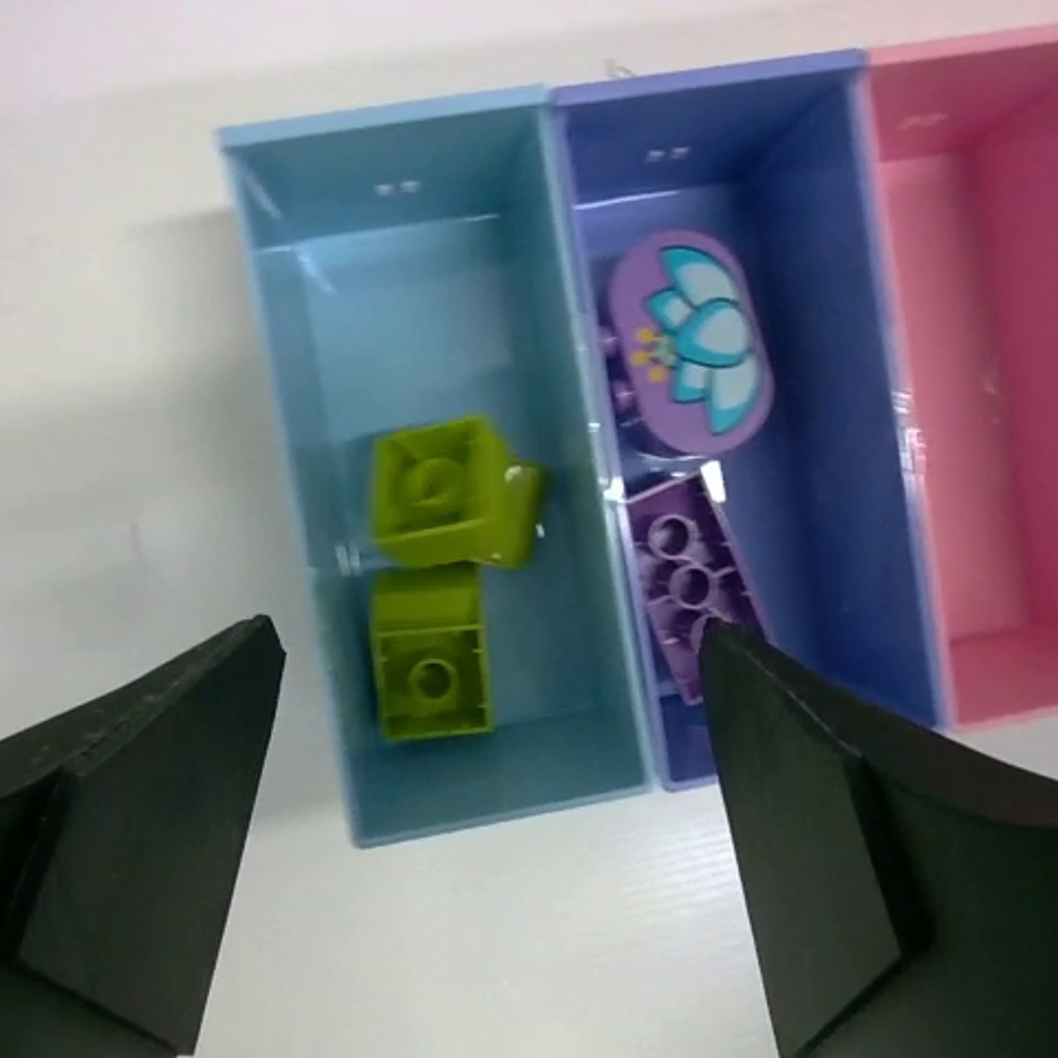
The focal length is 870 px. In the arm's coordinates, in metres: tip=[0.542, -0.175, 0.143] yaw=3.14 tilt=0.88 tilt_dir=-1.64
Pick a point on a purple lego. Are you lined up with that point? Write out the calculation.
Purple lego: pixel (682, 342)
Going straight down, the gripper lands at: (472, 596)
Error right in the picture ≈ 0.058 m
Error up in the picture ≈ 0.070 m
Picture right, in the arm's axes = (cos(yaw), sin(yaw)) = (cos(3.14), sin(3.14)) = (-1.000, 0.002)
Picture up, in the arm's axes = (-sin(yaw), cos(yaw)) = (-0.002, -1.000)
Move = error right × picture right + error up × picture up = 0.058 × (-1.000, 0.002) + 0.070 × (-0.002, -1.000) = (-0.058, -0.070) m
New position = tip + move = (0.542, -0.175) + (-0.058, -0.070) = (0.484, -0.245) m
Distance to move = √((-0.058)² + (-0.070)²) = 0.091 m
Lined up (within 0.02 m)? 0.091 ≥ 0.02, so no
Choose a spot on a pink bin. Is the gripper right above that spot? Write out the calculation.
Pink bin: pixel (1019, 142)
Going straight down, the gripper lands at: (472, 596)
Error right in the picture ≈ 0.161 m
Error up in the picture ≈ 0.131 m
Picture right, in the arm's axes = (cos(yaw), sin(yaw)) = (cos(3.14), sin(3.14)) = (-1.000, 0.002)
Picture up, in the arm's axes = (-sin(yaw), cos(yaw)) = (-0.002, -1.000)
Move = error right × picture right + error up × picture up = 0.161 × (-1.000, 0.002) + 0.131 × (-0.002, -1.000) = (-0.161, -0.131) m
New position = tip + move = (0.542, -0.175) + (-0.161, -0.131) = (0.381, -0.306) m
Distance to move = √((-0.161)² + (-0.131)²) = 0.208 m
Lined up (within 0.02 m)? 0.208 ≥ 0.02, so no
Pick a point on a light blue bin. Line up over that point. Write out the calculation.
Light blue bin: pixel (417, 298)
Going straight down, the gripper lands at: (472, 596)
Error right in the picture ≈ -0.015 m
Error up in the picture ≈ 0.090 m
Picture right, in the arm's axes = (cos(yaw), sin(yaw)) = (cos(3.14), sin(3.14)) = (-1.000, 0.002)
Picture up, in the arm's axes = (-sin(yaw), cos(yaw)) = (-0.002, -1.000)
Move = error right × picture right + error up × picture up = -0.015 × (-1.000, 0.002) + 0.090 × (-0.002, -1.000) = (0.015, -0.090) m
New position = tip + move = (0.542, -0.175) + (0.015, -0.090) = (0.557, -0.265) m
Distance to move = √(0.015² + (-0.090)²) = 0.091 m
Lined up to begin with (within 0.02 m)? 0.091 ≥ 0.02, so no
